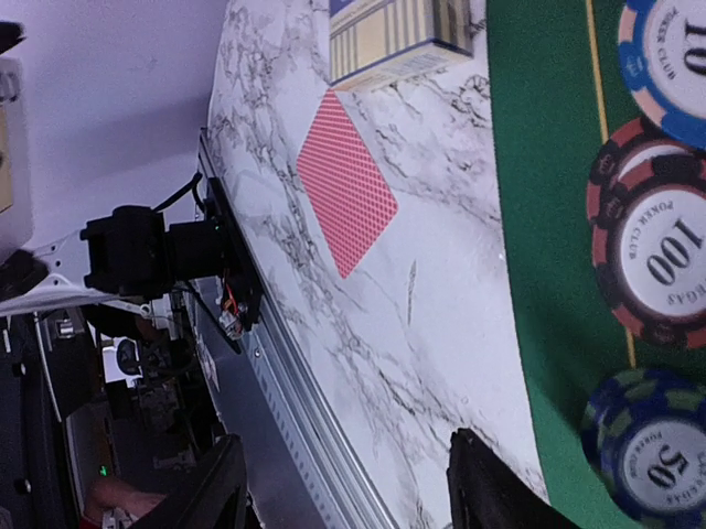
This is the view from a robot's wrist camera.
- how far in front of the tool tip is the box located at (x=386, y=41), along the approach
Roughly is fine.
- Approx. 78 mm
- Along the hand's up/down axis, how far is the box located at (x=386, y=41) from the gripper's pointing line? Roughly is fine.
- Up 105 mm
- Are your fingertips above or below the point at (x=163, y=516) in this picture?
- Above
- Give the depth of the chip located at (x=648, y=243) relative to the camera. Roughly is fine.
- Approx. 61 mm
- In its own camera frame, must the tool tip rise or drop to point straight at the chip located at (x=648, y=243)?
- Up
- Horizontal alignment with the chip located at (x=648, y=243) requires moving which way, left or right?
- Right
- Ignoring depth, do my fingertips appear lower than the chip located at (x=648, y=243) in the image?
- Yes
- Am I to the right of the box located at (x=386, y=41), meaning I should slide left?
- No
